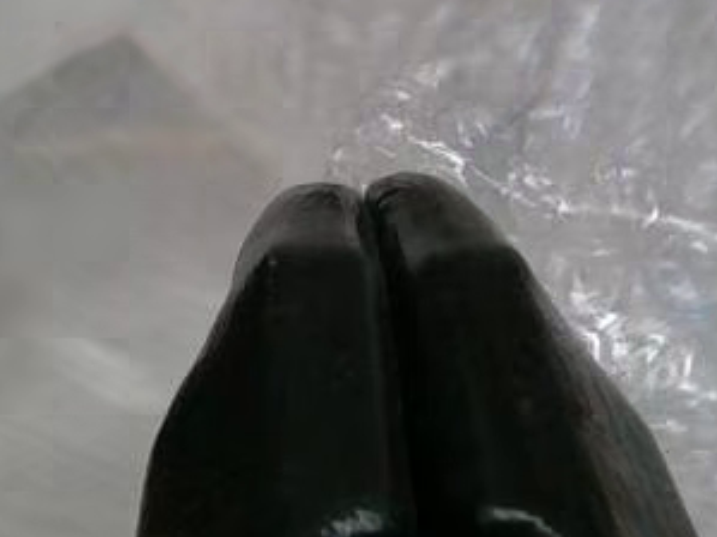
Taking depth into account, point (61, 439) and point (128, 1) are 0.33 metres apart.
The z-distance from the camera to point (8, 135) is 0.73 metres.
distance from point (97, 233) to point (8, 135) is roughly 0.11 metres
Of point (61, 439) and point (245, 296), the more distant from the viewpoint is point (61, 439).
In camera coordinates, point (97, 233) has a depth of 0.71 metres.
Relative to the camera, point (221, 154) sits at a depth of 0.71 metres.
